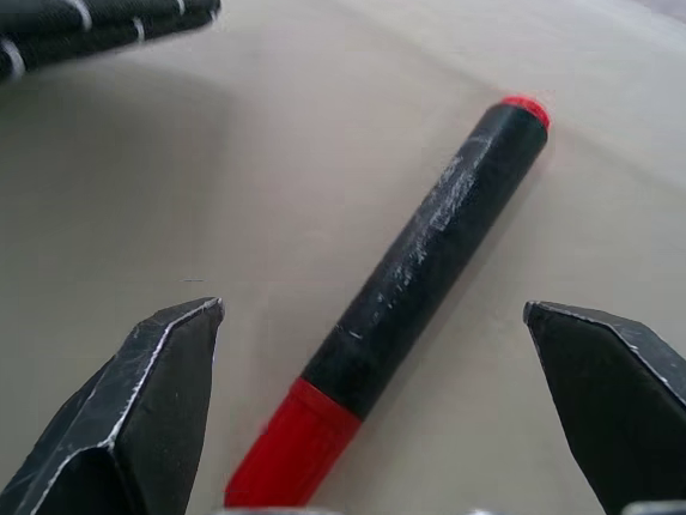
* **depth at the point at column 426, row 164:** 13.8 centimetres
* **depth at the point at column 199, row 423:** 8.0 centimetres
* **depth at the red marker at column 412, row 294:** 11.4 centimetres
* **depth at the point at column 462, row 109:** 14.2 centimetres
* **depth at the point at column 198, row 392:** 8.1 centimetres
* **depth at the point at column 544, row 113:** 13.1 centimetres
